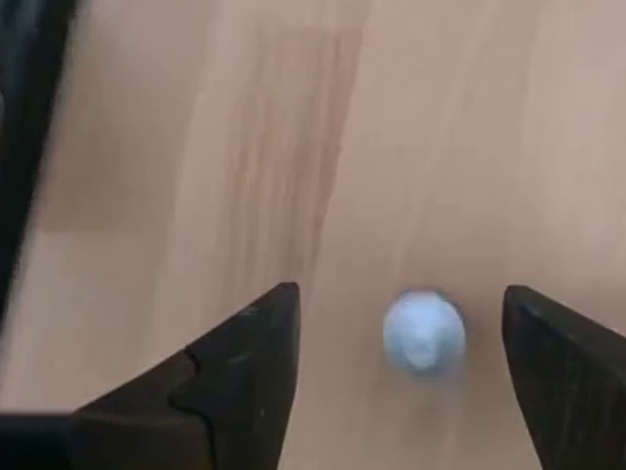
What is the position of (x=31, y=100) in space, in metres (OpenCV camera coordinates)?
(-0.084, -0.040, 0.164)

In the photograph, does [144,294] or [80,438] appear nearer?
[80,438]

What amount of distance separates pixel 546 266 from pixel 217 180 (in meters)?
0.097

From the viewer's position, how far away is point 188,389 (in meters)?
0.063

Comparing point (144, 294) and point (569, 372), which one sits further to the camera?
point (144, 294)

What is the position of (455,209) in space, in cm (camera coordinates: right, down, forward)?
(4.0, -0.7, 14.4)

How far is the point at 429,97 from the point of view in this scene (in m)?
0.148

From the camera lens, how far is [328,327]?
0.148 meters

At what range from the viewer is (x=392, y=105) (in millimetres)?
150

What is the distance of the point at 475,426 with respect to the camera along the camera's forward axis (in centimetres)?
13.6

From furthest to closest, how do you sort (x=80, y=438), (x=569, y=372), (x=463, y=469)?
(x=463, y=469) > (x=569, y=372) > (x=80, y=438)

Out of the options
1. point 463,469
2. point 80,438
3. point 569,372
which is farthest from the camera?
point 463,469

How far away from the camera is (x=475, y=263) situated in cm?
14.2

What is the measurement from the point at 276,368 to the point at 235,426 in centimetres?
1.9

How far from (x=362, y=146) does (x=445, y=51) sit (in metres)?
0.036

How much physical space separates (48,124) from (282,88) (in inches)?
2.95

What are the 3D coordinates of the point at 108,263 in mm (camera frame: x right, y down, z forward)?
(-62, 9, 166)

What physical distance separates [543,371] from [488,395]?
0.054m

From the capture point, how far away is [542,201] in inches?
5.48

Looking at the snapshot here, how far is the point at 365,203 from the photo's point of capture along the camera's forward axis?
0.150m

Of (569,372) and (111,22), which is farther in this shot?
(111,22)

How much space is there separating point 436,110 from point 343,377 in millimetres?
79

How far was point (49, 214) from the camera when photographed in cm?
17.0
